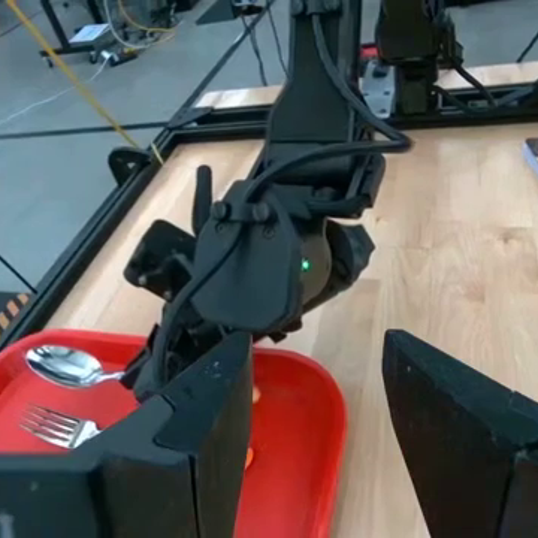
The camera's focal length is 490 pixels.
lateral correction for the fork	Left.
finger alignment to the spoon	Left: 20.9 centimeters, then down: 18.0 centimeters.
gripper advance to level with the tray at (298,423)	22.5 centimeters.
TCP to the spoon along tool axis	29.9 centimeters.
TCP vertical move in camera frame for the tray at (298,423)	Down.
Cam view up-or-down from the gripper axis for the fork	Down.
